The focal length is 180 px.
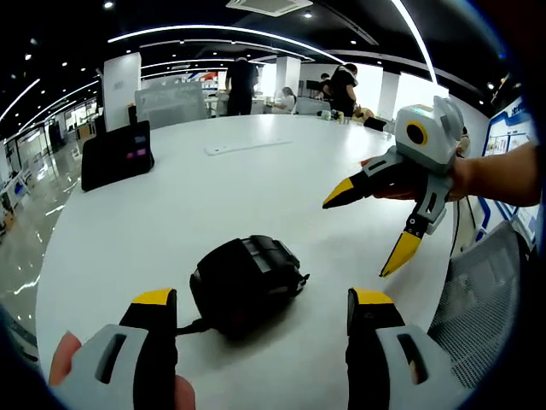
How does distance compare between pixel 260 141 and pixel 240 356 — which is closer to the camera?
pixel 240 356

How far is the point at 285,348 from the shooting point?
5.22 inches

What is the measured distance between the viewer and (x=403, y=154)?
0.162 meters

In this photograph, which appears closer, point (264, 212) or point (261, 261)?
point (261, 261)

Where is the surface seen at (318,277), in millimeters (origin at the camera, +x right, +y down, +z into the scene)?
(61, 85, 201)

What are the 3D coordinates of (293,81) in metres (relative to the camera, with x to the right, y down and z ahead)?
(0.889, -4.332, 5.084)

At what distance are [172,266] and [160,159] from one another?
1.283ft

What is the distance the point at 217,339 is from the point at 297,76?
6.868 metres

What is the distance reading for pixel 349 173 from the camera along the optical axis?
0.454 meters

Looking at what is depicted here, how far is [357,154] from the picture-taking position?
24.56 inches

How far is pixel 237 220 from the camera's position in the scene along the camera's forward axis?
0.895 ft

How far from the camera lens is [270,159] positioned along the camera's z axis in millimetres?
475

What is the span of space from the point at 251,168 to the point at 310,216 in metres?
0.202

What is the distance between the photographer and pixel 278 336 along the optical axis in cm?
14.2

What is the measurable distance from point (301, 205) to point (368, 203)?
6.19 inches

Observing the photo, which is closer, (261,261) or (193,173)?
(261,261)

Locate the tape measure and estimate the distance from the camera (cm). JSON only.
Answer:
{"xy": [246, 281], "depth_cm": 10.3}

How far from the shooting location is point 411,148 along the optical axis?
5.30 inches
